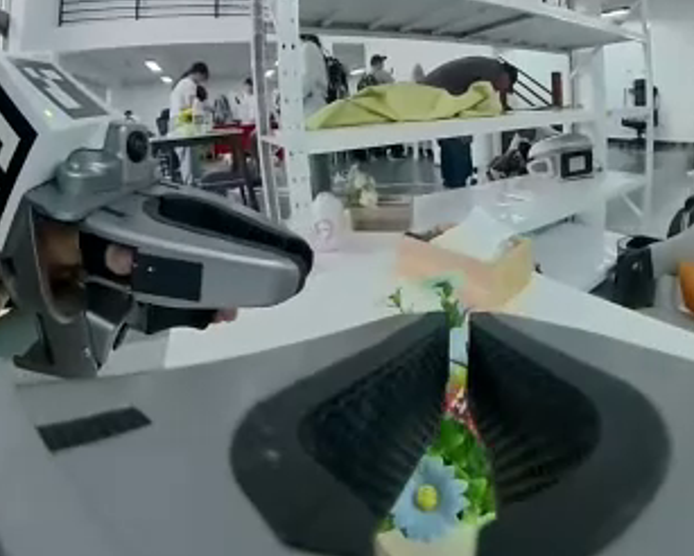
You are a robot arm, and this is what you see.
Input: How far back from the lens is point column 582, row 5 in meters? Tell me briefly.
Output: Around 1.337 m.
Input: Checking: how far is point column 573, row 313 from my camera right now in meters? Tell me briefly.
Output: 0.466 m.
Input: Need depth of point column 387, row 105 from the camera. Report lengths in meters. Tell me briefly.
Output: The camera is 0.979 m from point column 387, row 105.
Input: how far away is point column 265, row 107 from the camera in this shot
Report lengths in meters. Tell me briefly.
Output: 1.216 m from the camera.
Input: Find the depth of point column 374, row 118. Report lengths in meters. Tell me briefly.
Output: Roughly 1.012 m.
Input: i need the depth for point column 184, row 120
Report lengths in meters. Tell me briefly.
Output: 2.172 m, roughly.
Input: Measure the straight-line distance from point column 582, row 5 to point column 265, row 107. Report lengths in meters. Tell me briefly.
Output: 2.082 m or so.
Input: Please verify whether the lens is less than 0.38 m from point column 419, row 132.
Output: no
